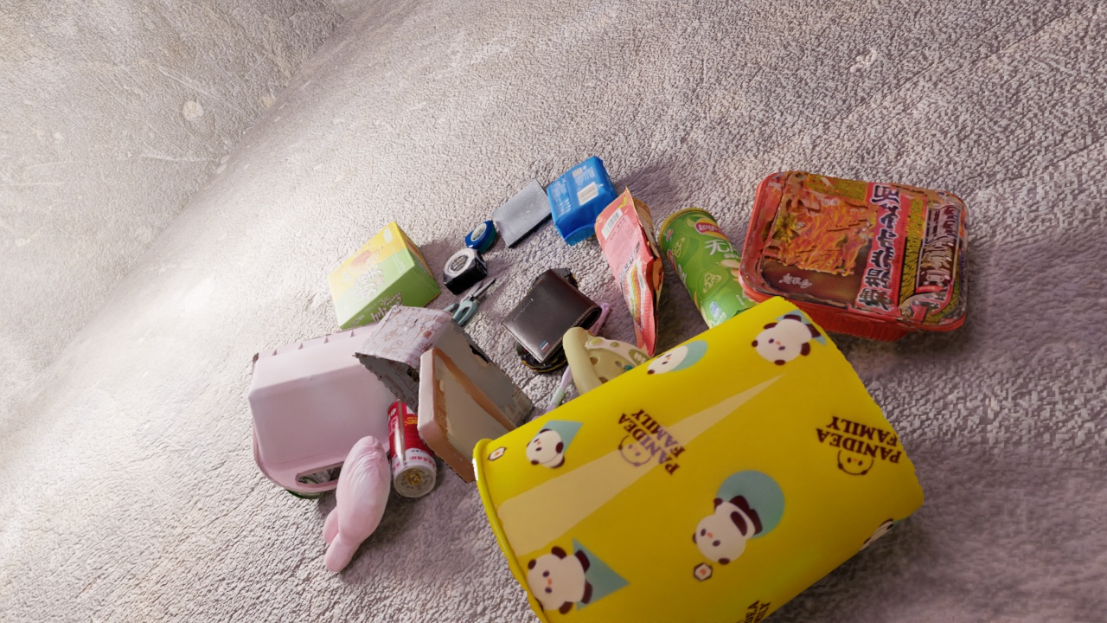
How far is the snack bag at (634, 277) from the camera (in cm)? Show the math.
Edges: (601, 211), (654, 352)
Actual size ≈ 17.4 cm
Size in pixels = √((654 - 601)² + (352 - 211)²) = 151 px
Focal length ≈ 790 px
Depth = focal length × actual size / size in pixels = 790 × 17.4 / 151 = 91.0 cm
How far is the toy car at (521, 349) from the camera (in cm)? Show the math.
Edges: (560, 267), (533, 372)
Actual size ≈ 13.6 cm
Size in pixels = √((560 - 533)² + (372 - 267)²) = 108 px
Depth = focal length × actual size / size in pixels = 790 × 13.6 / 108 = 99.5 cm
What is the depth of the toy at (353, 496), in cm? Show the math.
Edges: (377, 439), (334, 573)
Actual size ≈ 16.8 cm
Size in pixels = √((377 - 334)² + (573 - 439)²) = 141 px
Depth = focal length × actual size / size in pixels = 790 × 16.8 / 141 = 94.1 cm
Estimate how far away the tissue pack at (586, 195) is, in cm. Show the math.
Edges: (552, 217), (613, 185)
Actual size ≈ 10.0 cm
Size in pixels = √((613 - 552)² + (217 - 185)²) = 69 px
Depth = focal length × actual size / size in pixels = 790 × 10.0 / 69 = 114.5 cm
